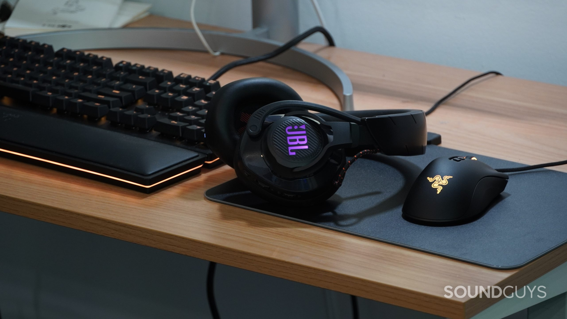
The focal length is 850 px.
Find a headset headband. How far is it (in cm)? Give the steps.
Position in the image: (373, 126)
Edges: (254, 112), (426, 134)
Span in the image = √((426 − 254)² + (134 − 112)²) = 173 px
Real span ≈ 16.8 cm
Depth = focal length × real span ÷ span in the image = 850 × 16.8 ÷ 173 = 82.5 cm
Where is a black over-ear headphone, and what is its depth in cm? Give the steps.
Position in the image: (300, 139)
Edges: (207, 134), (424, 144)
Span in the image = √((424 − 207)² + (144 − 134)²) = 217 px
Real span ≈ 20.7 cm
Depth = focal length × real span ÷ span in the image = 850 × 20.7 ÷ 217 = 81.1 cm
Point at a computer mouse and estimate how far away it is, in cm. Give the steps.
Position in the image: (452, 191)
Edges: (401, 210), (503, 173)
Span in the image = √((503 − 401)² + (210 − 173)²) = 109 px
Real span ≈ 10.1 cm
Depth = focal length × real span ÷ span in the image = 850 × 10.1 ÷ 109 = 78.8 cm
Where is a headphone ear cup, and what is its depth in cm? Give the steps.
Position in the image: (273, 190)
Edges: (237, 176), (332, 195)
Span in the image = √((332 − 237)² + (195 − 176)²) = 97 px
Real span ≈ 9.2 cm
Depth = focal length × real span ÷ span in the image = 850 × 9.2 ÷ 97 = 80.6 cm
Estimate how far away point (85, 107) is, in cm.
96.8
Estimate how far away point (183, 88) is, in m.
1.01
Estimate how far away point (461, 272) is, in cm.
71.3
